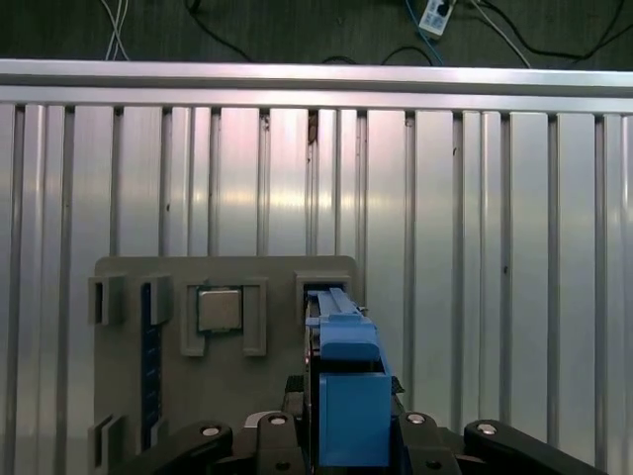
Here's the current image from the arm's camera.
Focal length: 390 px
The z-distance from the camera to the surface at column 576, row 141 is 12.8 in.
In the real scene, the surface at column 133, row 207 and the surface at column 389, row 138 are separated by 8.6 in, point to point.
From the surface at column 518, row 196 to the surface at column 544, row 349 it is 5.0 in.
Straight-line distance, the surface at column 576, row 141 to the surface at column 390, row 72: 6.5 in.
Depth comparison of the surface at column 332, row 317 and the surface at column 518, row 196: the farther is the surface at column 518, row 196.
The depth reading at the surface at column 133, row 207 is 12.5 in.
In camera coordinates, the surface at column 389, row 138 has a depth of 12.7 in.
